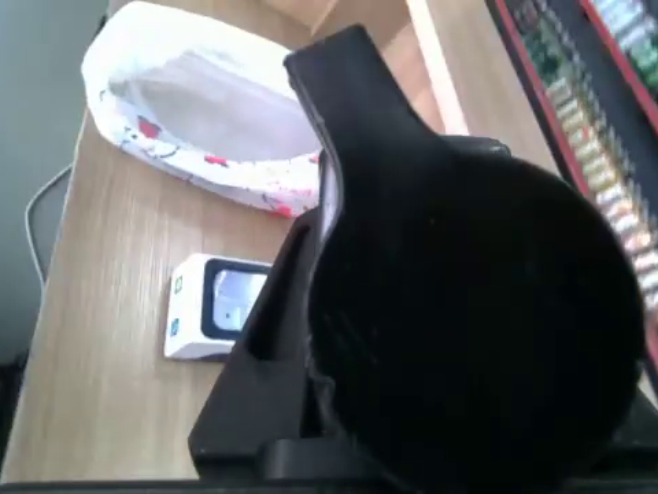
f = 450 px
A string stretched from pixel (x=15, y=460) to pixel (x=240, y=126) would measure 18.0 inches.
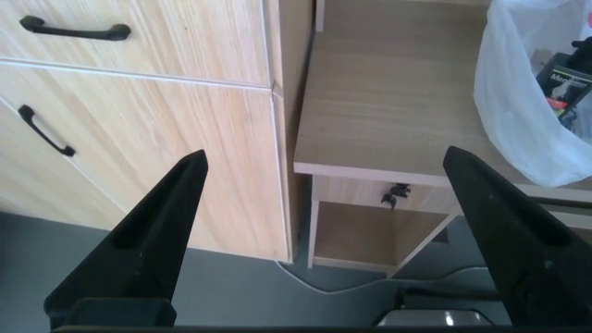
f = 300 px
A string stretched from pixel (x=35, y=104) to pixel (x=270, y=257) would measure 28.9 inches.
